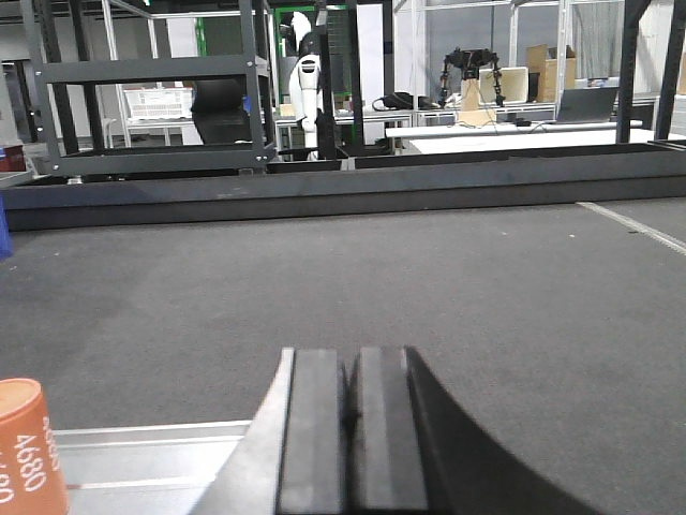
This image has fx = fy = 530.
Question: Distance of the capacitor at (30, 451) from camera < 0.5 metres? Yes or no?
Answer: Yes.

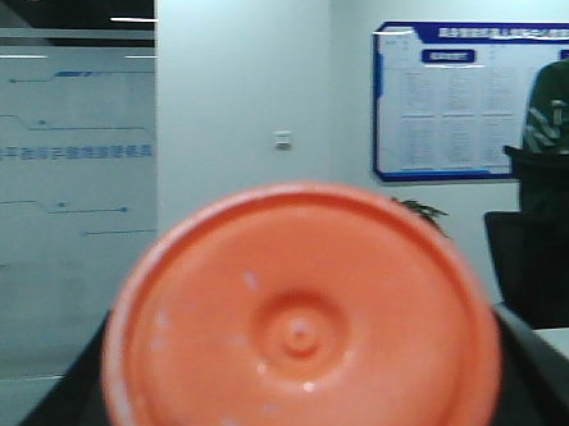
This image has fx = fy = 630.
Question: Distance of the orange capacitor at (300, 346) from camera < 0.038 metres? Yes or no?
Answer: No.

